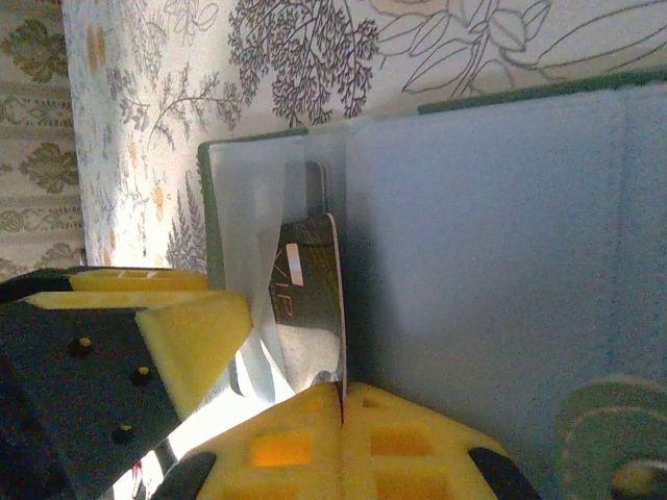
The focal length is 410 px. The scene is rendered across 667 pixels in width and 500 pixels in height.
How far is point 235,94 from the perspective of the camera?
0.501 ft

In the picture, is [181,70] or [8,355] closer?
[8,355]

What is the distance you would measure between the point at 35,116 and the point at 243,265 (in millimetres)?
531

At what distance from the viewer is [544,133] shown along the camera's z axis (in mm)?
66

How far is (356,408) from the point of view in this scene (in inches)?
3.03

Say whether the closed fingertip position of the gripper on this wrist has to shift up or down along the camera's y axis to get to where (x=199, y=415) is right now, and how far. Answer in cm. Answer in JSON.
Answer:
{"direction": "down", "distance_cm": 6.4}

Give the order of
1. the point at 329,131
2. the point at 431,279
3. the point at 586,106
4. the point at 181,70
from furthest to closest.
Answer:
the point at 181,70 > the point at 329,131 > the point at 431,279 > the point at 586,106

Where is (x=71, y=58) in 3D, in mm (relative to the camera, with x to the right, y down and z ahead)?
(-279, -201, 423)

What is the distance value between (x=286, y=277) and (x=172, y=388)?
45mm

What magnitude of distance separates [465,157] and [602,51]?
0.085 feet

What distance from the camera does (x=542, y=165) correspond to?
0.067 metres

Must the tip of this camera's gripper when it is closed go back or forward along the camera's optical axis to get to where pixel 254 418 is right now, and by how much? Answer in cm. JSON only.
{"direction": "back", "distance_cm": 1.9}

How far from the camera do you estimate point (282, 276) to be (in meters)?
0.123

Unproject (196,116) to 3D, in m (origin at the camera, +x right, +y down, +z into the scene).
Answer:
(-0.064, -0.061, 0.184)

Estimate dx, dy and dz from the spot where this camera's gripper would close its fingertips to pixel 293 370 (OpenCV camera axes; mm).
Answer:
(-15, 2, 35)

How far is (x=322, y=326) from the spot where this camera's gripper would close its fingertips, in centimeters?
2.1

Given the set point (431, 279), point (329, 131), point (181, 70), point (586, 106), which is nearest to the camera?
point (586, 106)

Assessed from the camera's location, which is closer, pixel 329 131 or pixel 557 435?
pixel 557 435

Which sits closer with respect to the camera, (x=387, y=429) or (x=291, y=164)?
(x=387, y=429)

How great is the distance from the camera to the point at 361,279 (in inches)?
4.02

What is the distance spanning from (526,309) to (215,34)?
153 millimetres

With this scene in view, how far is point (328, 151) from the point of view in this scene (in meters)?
0.108

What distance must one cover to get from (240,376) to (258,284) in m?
0.057

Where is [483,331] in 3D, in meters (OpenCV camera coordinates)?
(0.028, 0.016, 0.078)

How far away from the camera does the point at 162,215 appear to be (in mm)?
247

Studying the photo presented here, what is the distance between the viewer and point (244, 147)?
0.136m

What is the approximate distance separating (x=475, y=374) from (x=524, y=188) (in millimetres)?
37
